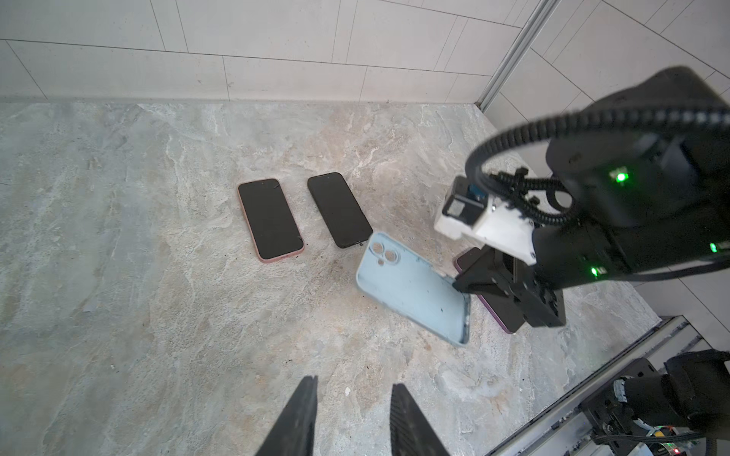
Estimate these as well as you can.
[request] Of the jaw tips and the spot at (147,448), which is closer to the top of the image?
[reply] The jaw tips are closer to the top edge than the spot at (147,448).
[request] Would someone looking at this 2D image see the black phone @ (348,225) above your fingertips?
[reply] Yes.
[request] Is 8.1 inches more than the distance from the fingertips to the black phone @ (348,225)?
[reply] No.
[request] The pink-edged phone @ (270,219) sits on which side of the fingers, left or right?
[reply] Pretty sure it's left.
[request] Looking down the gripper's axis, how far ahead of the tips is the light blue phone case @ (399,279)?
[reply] 18.3 centimetres from the fingertips.
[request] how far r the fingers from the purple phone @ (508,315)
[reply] Approximately 44.2 centimetres.
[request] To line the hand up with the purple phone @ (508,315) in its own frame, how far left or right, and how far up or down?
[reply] To line the gripper up with the purple phone @ (508,315) in its own frame, it should move 27.3 centimetres to the right and 21.4 centimetres down.
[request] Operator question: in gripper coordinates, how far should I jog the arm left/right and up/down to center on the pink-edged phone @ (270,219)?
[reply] Move the gripper 13.0 centimetres to the left and 6.7 centimetres down.
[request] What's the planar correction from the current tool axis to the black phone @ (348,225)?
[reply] The alignment correction needed for the black phone @ (348,225) in the gripper frame is 0.2 centimetres to the left and 8.9 centimetres down.
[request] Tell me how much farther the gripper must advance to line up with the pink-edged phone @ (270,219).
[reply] 32.9 centimetres or so.
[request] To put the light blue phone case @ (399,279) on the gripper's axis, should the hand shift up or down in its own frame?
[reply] The gripper should go down.
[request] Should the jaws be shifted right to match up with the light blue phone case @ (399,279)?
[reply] Yes.
